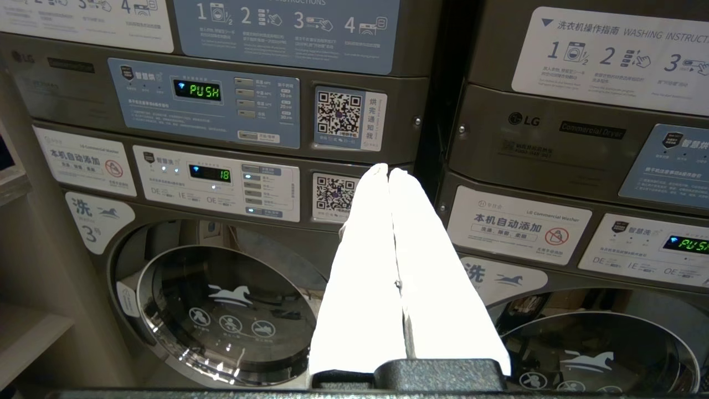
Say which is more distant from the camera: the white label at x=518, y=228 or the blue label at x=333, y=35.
white label

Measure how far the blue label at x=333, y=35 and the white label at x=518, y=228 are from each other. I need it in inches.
15.1

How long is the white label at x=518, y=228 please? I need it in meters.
0.192

